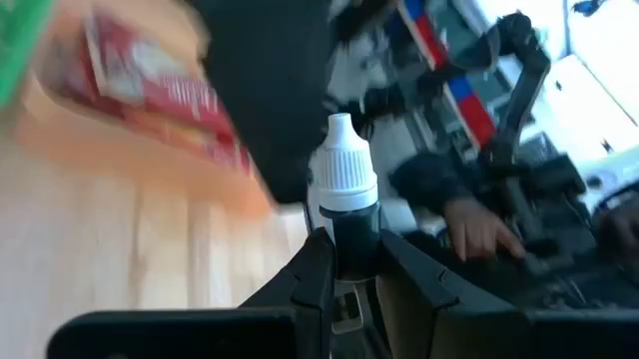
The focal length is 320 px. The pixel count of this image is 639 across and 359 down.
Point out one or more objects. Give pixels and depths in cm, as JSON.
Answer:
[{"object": "small white dropper bottle", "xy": [344, 194], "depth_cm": 9.0}]

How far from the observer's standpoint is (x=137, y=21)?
31.7 centimetres

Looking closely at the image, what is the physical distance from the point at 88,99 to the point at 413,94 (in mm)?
617

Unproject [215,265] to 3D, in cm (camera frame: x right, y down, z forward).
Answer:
(-10.0, 7.8, 30.2)

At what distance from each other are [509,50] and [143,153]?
23.28 inches

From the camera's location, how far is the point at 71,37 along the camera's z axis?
0.261 m

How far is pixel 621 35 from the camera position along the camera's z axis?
347.3cm

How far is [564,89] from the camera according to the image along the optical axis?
3797mm

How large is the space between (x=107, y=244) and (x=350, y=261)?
219 millimetres

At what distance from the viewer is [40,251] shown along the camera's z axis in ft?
0.663

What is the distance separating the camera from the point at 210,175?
290 millimetres

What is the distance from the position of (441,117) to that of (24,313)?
13.136 ft

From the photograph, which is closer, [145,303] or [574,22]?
[145,303]

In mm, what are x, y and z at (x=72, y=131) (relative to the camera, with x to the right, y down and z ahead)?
(-164, -34, 210)

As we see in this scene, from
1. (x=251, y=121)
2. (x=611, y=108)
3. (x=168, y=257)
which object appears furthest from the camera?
(x=611, y=108)

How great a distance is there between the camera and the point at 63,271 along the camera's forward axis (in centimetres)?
20.7

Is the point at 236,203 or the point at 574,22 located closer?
the point at 236,203

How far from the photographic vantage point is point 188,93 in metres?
0.312
